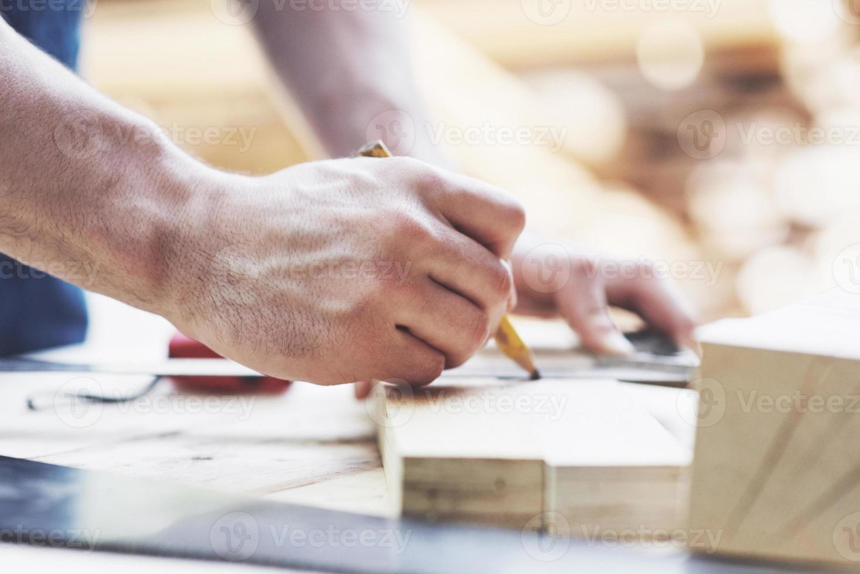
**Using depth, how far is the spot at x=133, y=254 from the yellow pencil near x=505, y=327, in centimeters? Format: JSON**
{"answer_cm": 11.4}

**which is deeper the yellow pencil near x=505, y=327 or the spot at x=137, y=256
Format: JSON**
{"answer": "yellow pencil near x=505, y=327"}

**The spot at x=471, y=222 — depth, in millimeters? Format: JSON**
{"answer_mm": 286}

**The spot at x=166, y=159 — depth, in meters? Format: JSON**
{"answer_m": 0.275}

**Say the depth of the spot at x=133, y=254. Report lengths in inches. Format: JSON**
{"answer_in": 10.4}

